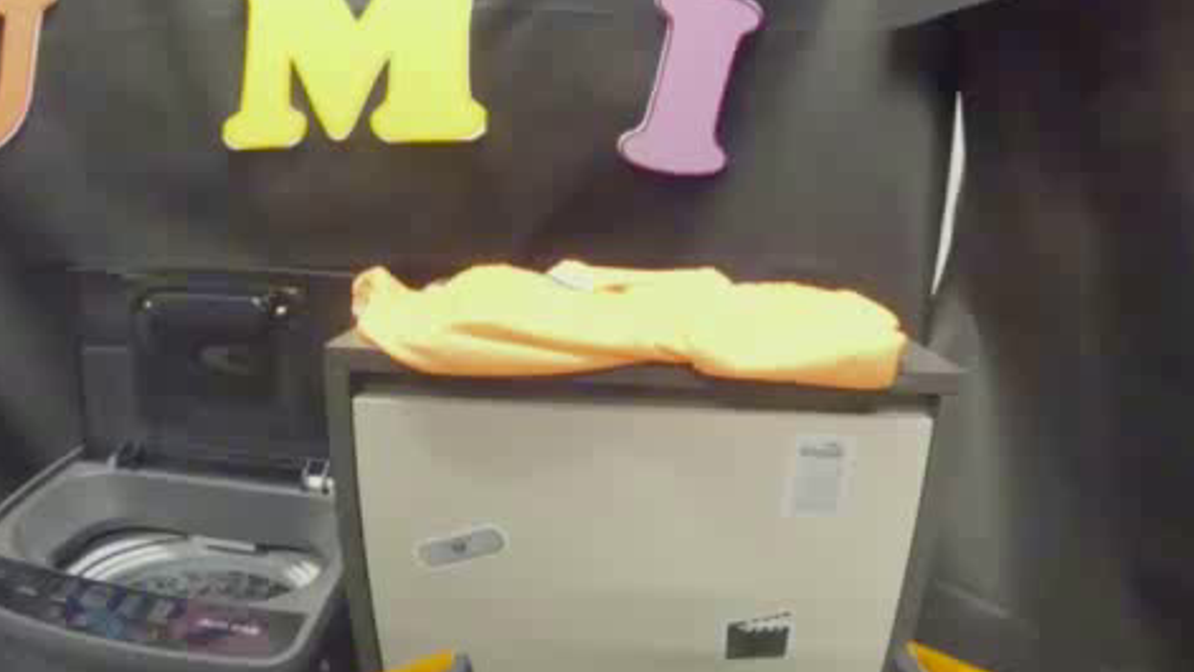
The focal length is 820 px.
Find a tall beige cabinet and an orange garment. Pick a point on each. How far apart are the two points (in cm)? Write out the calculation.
Tall beige cabinet: pixel (635, 637), depth ≈ 50.8 cm
Orange garment: pixel (632, 323), depth ≈ 48.6 cm
Offset across the image ≈ 23.7 cm
Depth offset = 50.8 - 48.6 = 2.2 cm
Straight-line distance = √(offset across the image² + depth offset²) = √(23.7² + 2.2²) = 23.8 cm
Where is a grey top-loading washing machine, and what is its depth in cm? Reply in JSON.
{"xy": [143, 614], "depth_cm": 46.8}
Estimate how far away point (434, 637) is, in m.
0.49
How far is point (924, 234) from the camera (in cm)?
104.2
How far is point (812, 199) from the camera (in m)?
1.06
